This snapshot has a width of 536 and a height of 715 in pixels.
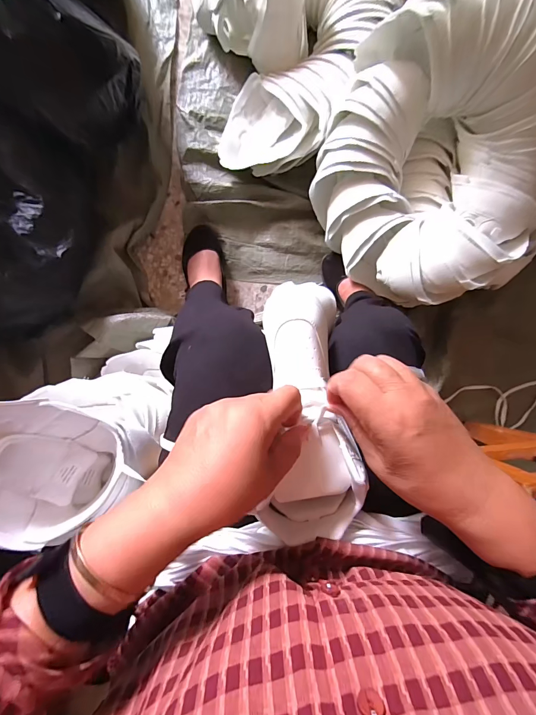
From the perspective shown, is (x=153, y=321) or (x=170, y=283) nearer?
(x=153, y=321)

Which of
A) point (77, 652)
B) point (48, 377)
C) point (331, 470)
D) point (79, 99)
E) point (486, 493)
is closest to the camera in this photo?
point (77, 652)

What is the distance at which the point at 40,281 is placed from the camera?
2.092ft

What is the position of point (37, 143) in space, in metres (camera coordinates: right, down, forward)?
(-0.391, -0.364, 0.608)

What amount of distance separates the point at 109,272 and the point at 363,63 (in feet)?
2.230

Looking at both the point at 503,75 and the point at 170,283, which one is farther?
the point at 170,283

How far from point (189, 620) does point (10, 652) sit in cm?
11.1

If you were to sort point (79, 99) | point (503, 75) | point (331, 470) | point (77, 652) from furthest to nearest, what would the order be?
point (79, 99) → point (503, 75) → point (331, 470) → point (77, 652)

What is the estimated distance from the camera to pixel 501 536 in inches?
8.41

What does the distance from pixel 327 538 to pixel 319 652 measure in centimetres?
11.9

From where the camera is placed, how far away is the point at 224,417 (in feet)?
0.806

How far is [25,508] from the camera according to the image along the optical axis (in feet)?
1.445

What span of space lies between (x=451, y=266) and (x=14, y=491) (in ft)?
2.483

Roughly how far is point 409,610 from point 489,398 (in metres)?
0.807

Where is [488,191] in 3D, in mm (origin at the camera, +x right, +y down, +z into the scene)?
(412, -307, 608)

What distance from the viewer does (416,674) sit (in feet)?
0.533

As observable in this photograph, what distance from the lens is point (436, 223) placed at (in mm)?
628

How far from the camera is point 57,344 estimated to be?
0.756 meters

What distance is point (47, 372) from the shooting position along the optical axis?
2.528 ft

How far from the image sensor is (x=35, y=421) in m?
0.440

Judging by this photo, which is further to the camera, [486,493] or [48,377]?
[48,377]

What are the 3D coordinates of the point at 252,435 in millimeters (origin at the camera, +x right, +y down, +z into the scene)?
(-10, 55, 234)

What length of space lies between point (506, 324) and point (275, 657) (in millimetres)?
922
